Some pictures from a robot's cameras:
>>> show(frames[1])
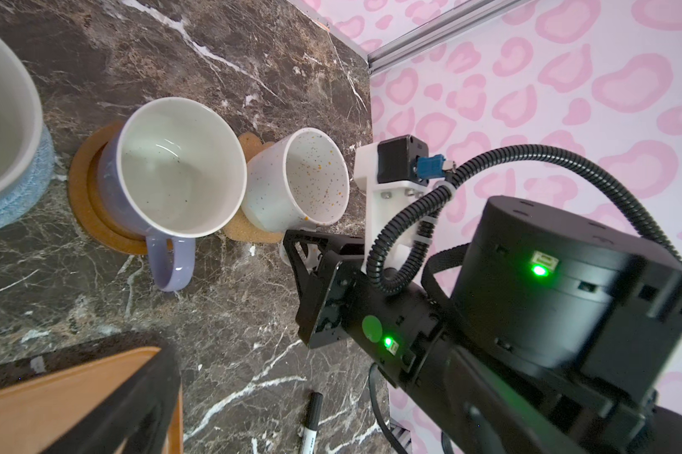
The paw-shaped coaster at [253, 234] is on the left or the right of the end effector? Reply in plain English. To grasp the paw-shaped coaster at [253, 234], the jaws have to slide left.
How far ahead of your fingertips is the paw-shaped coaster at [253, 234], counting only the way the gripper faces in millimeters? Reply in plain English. Looking down the gripper's axis, the fingertips are behind the paw-shaped coaster at [253, 234] by 212 mm.
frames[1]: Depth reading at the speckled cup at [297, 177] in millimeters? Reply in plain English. The speckled cup at [297, 177] appears at a camera distance of 336 mm.
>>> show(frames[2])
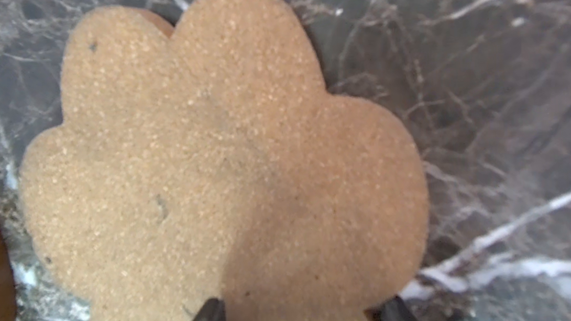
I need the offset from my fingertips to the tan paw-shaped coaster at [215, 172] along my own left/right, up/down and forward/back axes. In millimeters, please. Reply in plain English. My fingers reach the tan paw-shaped coaster at [215, 172] once I move 21 mm to the left, 34 mm up and 15 mm forward.
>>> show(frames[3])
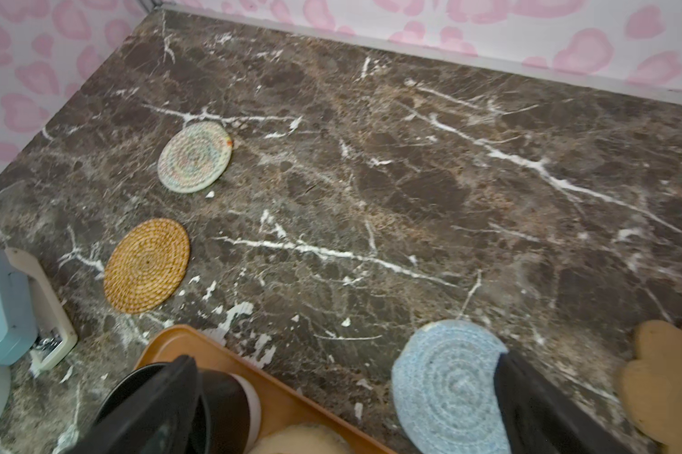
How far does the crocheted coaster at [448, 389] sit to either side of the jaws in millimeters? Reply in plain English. I need to move sideways to line up with the crocheted coaster at [448, 389], and the move is 90 mm to the right.
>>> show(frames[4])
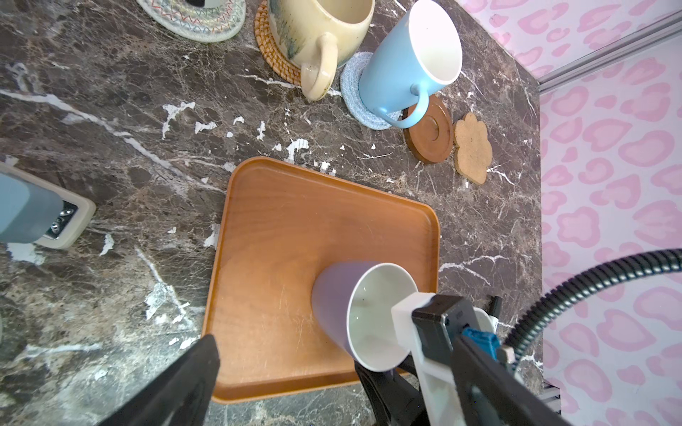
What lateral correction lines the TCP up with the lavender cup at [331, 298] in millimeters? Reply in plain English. The side-to-side move that centers the gripper on the lavender cup at [331, 298] is 2 mm to the right.
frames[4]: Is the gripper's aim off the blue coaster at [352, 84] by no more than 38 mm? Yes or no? No.
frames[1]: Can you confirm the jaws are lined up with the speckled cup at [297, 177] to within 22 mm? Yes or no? No.
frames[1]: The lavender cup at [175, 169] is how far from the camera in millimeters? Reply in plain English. The depth at the lavender cup at [175, 169] is 268 mm.
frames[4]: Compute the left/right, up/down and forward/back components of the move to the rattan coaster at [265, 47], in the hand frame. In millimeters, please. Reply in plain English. Along the gripper's own axes, the rattan coaster at [265, 47] is offset from the fingertips by 71 mm to the left, 123 mm up and 261 mm forward.
